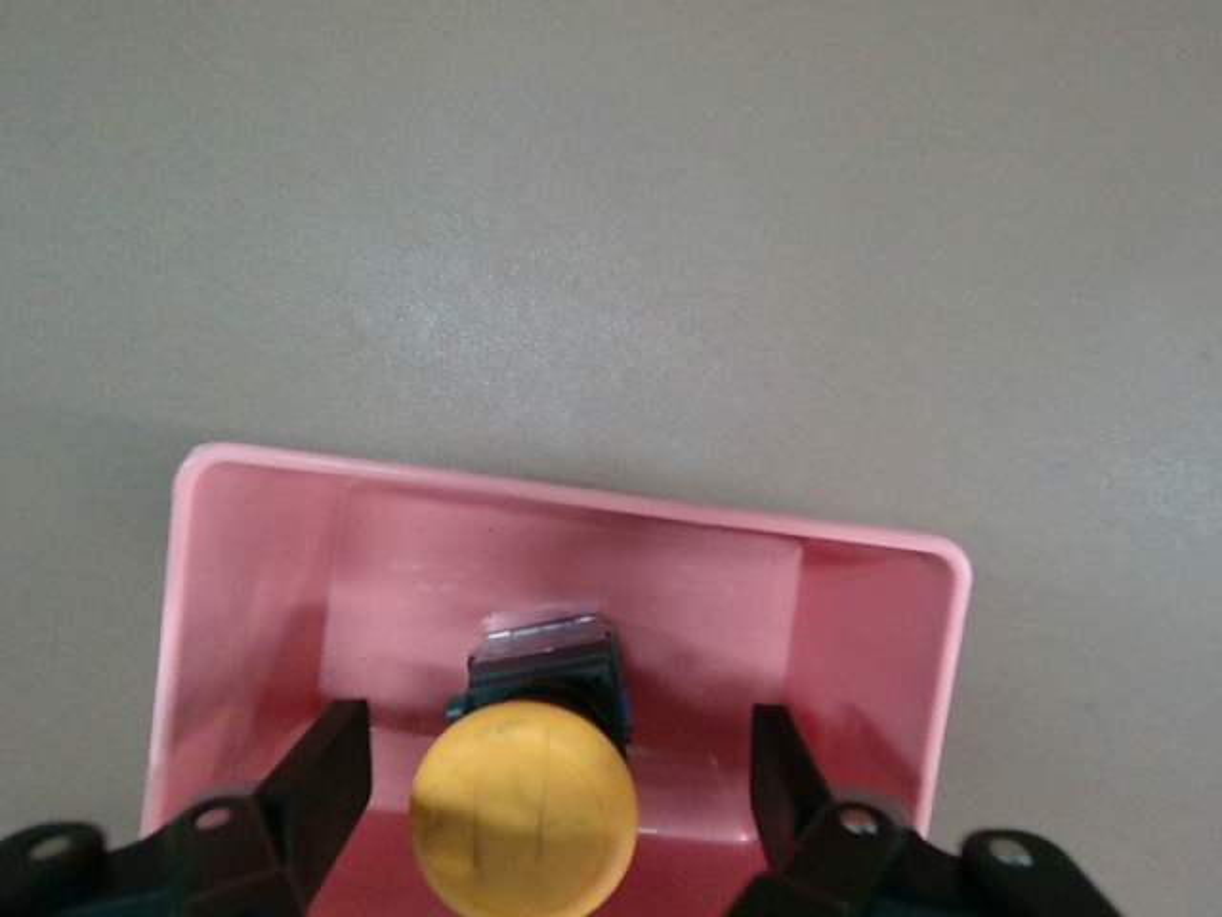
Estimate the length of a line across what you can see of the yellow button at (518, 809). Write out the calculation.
True size ~ 3.8 cm
Edges: (411, 809), (636, 809)
Size in pixels = 636 - 411 = 225 px
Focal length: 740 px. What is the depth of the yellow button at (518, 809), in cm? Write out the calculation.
Distance from the camera = focal length * true size / size in pixels = 740 * 3.8 / 225 = 12.5 cm
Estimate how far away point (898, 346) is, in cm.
20.8
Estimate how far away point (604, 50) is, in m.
0.197
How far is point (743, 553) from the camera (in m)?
0.207
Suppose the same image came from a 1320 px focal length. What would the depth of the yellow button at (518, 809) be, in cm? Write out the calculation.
Distance from the camera = focal length * true size / size in pixels = 1320 * 3.8 / 225 = 22.3 cm
